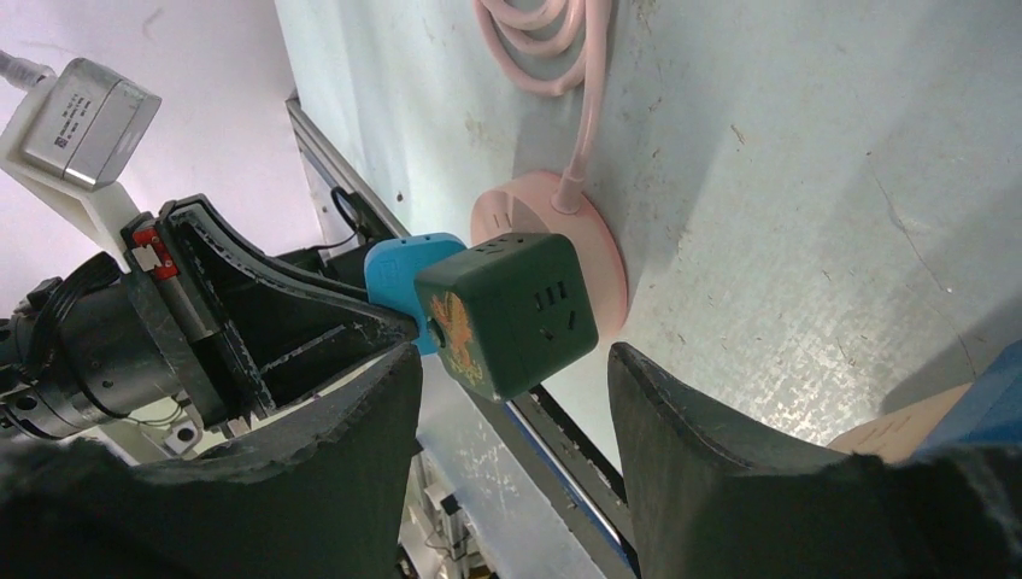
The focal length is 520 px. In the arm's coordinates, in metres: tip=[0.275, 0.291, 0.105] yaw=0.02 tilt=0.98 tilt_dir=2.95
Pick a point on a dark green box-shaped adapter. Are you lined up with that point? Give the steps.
Dark green box-shaped adapter: pixel (501, 294)
Where the gripper would land if lowered vertically: (734, 238)
Offset right in the image ≈ -0.045 m
Offset up in the image ≈ -0.023 m
Image right, in the arm's axes = (cos(yaw), sin(yaw)) = (cos(0.02), sin(0.02)) = (1.000, 0.020)
Image up, in the arm's axes = (-sin(yaw), cos(yaw)) = (-0.020, 1.000)
Move = offset right × image right + offset up × image up = -0.045 × (1.000, 0.020) + (-0.023) × (-0.020, 1.000) = (-0.045, -0.024) m
Target = tip + move = (0.275, 0.291) + (-0.045, -0.024) = (0.230, 0.267) m
Distance to move = √((-0.045)² + (-0.024)²) = 0.051 m
Lined up (within 0.02 m)? 0.051 ≥ 0.02, so no
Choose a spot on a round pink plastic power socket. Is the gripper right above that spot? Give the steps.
Round pink plastic power socket: pixel (512, 208)
Where the gripper would land if lowered vertically: (734, 238)
Offset right in the image ≈ -0.098 m
Offset up in the image ≈ -0.024 m (measured parallel to the ground, though from here the point appears above the landing spot)
Image right, in the arm's axes = (cos(yaw), sin(yaw)) = (cos(0.02), sin(0.02)) = (1.000, 0.020)
Image up, in the arm's axes = (-sin(yaw), cos(yaw)) = (-0.020, 1.000)
Move = offset right × image right + offset up × image up = -0.098 × (1.000, 0.020) + (-0.024) × (-0.020, 1.000) = (-0.098, -0.026) m
Target = tip + move = (0.275, 0.291) + (-0.098, -0.026) = (0.177, 0.265) m
Distance to move = √((-0.098)² + (-0.026)²) = 0.101 m
Lined up (within 0.02 m)? 0.101 ≥ 0.02, so no
